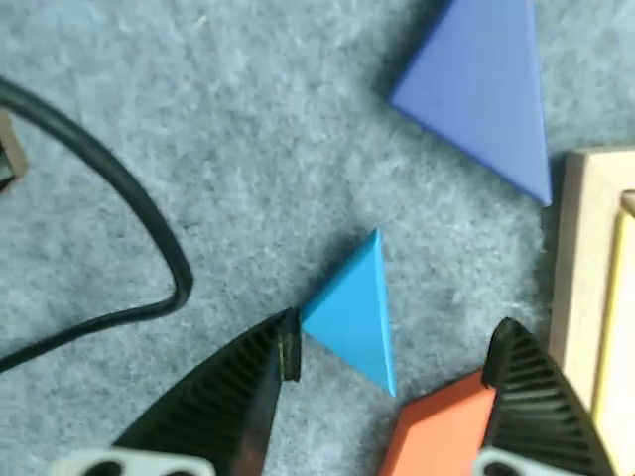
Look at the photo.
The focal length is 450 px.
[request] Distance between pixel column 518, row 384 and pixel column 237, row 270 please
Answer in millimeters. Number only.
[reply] 72
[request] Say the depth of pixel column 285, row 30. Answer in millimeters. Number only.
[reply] 101
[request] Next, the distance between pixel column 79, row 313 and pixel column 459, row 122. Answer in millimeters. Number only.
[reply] 111
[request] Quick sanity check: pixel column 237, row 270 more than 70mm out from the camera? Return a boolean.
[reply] True
